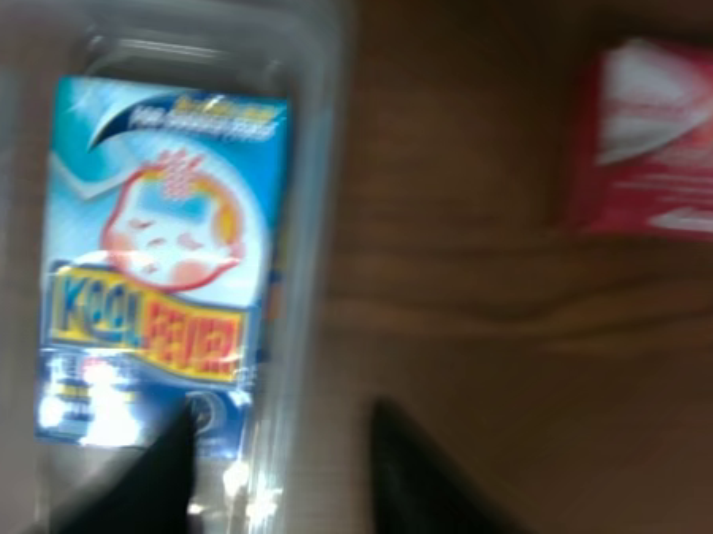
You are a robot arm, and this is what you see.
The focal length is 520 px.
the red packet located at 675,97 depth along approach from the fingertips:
167 millimetres.
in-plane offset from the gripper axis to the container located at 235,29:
Left by 24 millimetres, up by 64 millimetres.
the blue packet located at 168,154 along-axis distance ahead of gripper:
150 millimetres.
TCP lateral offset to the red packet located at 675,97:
Right by 177 millimetres.
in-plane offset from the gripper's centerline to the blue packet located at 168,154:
Left by 51 millimetres, up by 14 millimetres.
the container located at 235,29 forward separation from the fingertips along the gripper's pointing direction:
200 millimetres.
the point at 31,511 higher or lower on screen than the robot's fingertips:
Lower.
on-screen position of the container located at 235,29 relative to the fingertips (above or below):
Above.
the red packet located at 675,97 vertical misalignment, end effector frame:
Up by 37 millimetres.
